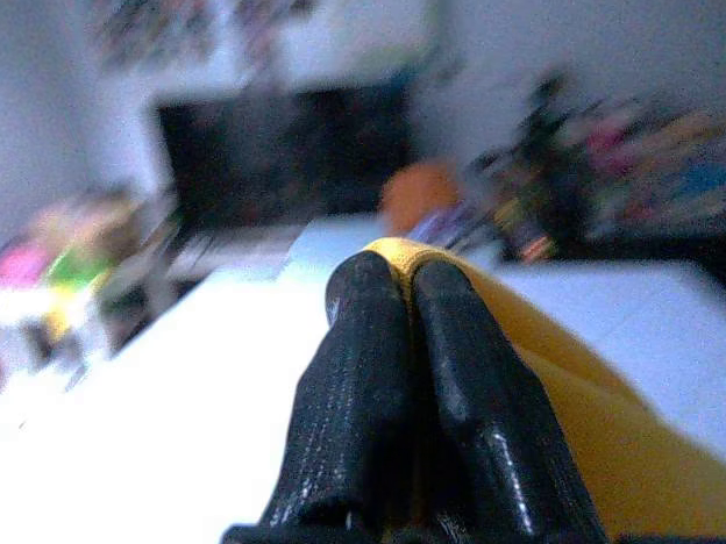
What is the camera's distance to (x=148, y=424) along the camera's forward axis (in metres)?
0.500

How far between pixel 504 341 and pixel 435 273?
0.021m

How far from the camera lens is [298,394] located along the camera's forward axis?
67 mm

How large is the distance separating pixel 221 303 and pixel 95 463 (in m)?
0.382

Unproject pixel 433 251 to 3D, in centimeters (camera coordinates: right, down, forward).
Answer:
(1.4, -0.4, 9.4)

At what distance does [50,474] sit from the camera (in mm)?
443

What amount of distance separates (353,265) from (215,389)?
510 millimetres

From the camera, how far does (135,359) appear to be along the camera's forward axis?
0.639 m

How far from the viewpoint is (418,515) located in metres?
0.072

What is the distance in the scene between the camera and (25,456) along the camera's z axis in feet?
1.543

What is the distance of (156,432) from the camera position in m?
0.487

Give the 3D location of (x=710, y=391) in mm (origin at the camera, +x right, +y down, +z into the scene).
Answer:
(350, 120, 475)

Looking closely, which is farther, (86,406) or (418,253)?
(86,406)

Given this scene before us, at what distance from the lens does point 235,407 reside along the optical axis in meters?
0.516

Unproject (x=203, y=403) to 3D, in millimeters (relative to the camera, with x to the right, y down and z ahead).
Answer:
(-180, 148, 528)

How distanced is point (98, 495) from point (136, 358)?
25.4cm

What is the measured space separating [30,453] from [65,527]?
0.127m

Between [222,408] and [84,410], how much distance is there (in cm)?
16.3

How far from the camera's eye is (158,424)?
0.499 metres
